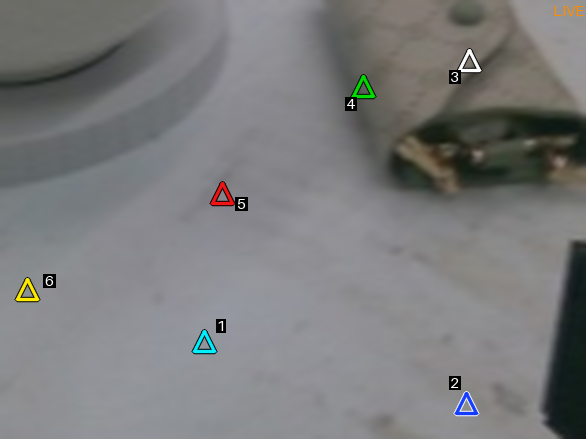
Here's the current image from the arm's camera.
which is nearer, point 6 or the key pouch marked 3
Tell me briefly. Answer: Point 6, it seems.
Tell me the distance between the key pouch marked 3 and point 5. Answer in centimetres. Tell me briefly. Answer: The distance is about 8.0 centimeters.
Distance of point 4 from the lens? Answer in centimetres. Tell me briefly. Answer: 25.8 centimeters.
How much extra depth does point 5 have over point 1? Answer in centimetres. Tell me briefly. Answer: 3.9 centimeters farther.
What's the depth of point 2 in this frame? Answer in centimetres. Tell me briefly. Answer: Maybe 19.4 centimeters.
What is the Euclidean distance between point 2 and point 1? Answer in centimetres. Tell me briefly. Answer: About 6.4 centimeters.
